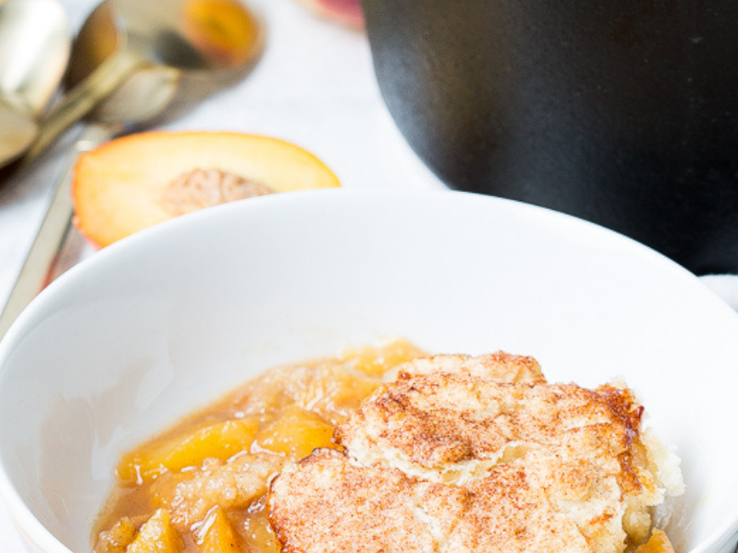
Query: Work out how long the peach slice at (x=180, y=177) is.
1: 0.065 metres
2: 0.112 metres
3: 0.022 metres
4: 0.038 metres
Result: 1
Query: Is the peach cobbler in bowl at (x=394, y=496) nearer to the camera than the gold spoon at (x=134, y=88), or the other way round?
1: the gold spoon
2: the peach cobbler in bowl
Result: 2
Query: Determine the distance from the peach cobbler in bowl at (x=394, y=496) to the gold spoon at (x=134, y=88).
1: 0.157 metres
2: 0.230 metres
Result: 2
